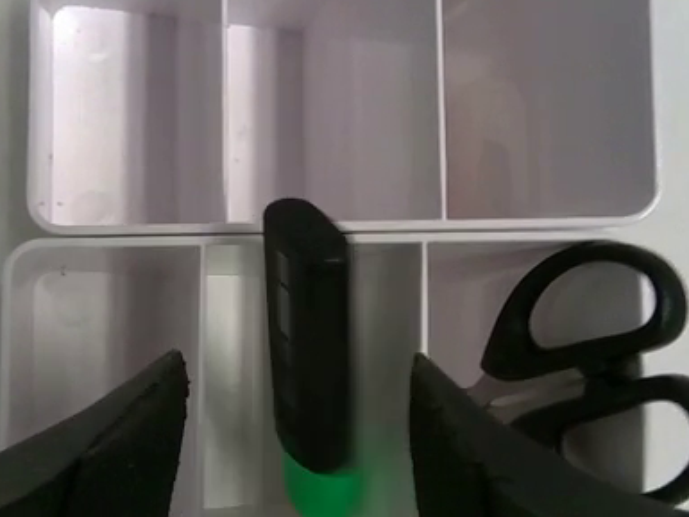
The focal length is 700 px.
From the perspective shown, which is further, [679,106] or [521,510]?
[679,106]

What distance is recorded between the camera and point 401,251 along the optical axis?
176 mm

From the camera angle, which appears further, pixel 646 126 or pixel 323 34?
pixel 323 34

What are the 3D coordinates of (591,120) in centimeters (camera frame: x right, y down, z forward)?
(6.6, -3.7, 19.1)

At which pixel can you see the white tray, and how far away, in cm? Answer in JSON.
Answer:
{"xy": [646, 67], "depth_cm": 17.4}

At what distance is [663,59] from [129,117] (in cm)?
26.2

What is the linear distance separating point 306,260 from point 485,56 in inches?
4.96

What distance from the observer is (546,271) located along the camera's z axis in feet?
0.587

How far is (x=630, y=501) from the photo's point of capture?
0.075m

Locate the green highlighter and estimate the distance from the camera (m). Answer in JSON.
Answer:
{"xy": [310, 335], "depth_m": 0.155}

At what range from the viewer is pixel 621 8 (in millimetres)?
183

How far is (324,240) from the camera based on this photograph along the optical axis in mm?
151

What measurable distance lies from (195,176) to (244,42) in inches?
2.23

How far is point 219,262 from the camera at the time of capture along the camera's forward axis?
19.3 centimetres

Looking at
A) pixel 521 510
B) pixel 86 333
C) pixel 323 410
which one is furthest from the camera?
pixel 86 333

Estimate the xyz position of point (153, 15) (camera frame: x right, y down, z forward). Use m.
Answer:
(-0.071, -0.090, 0.260)

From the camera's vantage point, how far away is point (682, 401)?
15.1 centimetres

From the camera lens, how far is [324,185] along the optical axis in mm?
266

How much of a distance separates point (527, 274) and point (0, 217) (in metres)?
0.178
